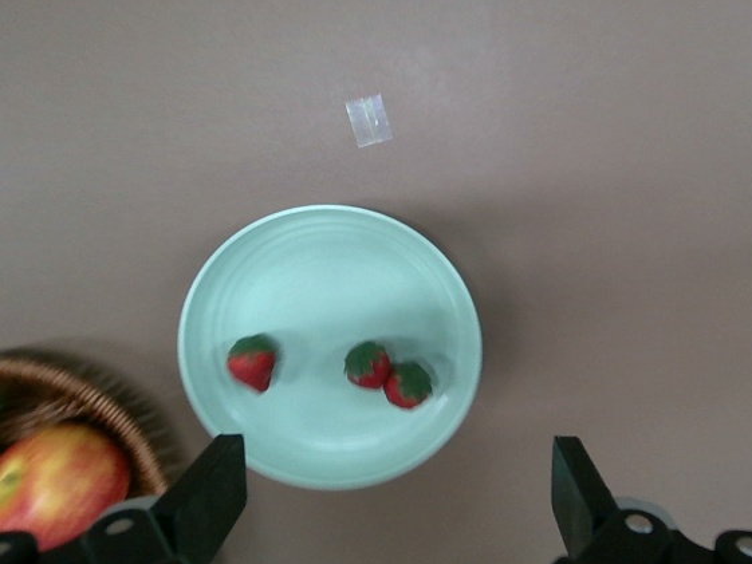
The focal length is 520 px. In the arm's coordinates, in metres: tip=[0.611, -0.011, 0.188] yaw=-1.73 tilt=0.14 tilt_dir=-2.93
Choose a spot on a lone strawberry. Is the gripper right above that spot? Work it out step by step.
Lone strawberry: pixel (252, 361)
Spot straight below the gripper: (403, 280)
Error right in the image ≈ -0.099 m
Error up in the image ≈ -0.045 m
Image right, in the arm's axes = (cos(yaw), sin(yaw)) = (cos(-1.73), sin(-1.73)) = (-0.159, -0.987)
Image up, in the arm's axes = (-sin(yaw), cos(yaw)) = (0.987, -0.159)
Move = error right × image right + error up × image up = -0.099 × (-0.159, -0.987) + (-0.045) × (0.987, -0.159) = (-0.029, 0.105) m
New position = tip + move = (0.611, -0.011) + (-0.029, 0.105) = (0.582, 0.094) m
Distance to move = √((-0.029)² + 0.105²) = 0.109 m
Lined up (within 0.02 m)? 0.109 ≥ 0.02, so no
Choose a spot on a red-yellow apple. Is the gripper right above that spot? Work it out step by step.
Red-yellow apple: pixel (62, 484)
Spot straight below the gripper: (403, 280)
Error right in the image ≈ -0.204 m
Error up in the image ≈ -0.101 m
Image right, in the arm's axes = (cos(yaw), sin(yaw)) = (cos(-1.73), sin(-1.73)) = (-0.159, -0.987)
Image up, in the arm's axes = (-sin(yaw), cos(yaw)) = (0.987, -0.159)
Move = error right × image right + error up × image up = -0.204 × (-0.159, -0.987) + (-0.101) × (0.987, -0.159) = (-0.067, 0.217) m
New position = tip + move = (0.611, -0.011) + (-0.067, 0.217) = (0.544, 0.206) m
Distance to move = √((-0.067)² + 0.217²) = 0.227 m
Lined up (within 0.02 m)? 0.227 ≥ 0.02, so no
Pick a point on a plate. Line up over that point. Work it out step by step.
Plate: pixel (327, 271)
Spot straight below the gripper: (403, 280)
Error right in the image ≈ -0.051 m
Error up in the image ≈ 0.008 m
Image right, in the arm's axes = (cos(yaw), sin(yaw)) = (cos(-1.73), sin(-1.73)) = (-0.159, -0.987)
Image up, in the arm's axes = (-sin(yaw), cos(yaw)) = (0.987, -0.159)
Move = error right × image right + error up × image up = -0.051 × (-0.159, -0.987) + 0.008 × (0.987, -0.159) = (0.016, 0.049) m
New position = tip + move = (0.611, -0.011) + (0.016, 0.049) = (0.627, 0.038) m
Distance to move = √(0.016² + 0.049²) = 0.052 m
Already lined up (within 0.02 m)? 0.052 ≥ 0.02, so no
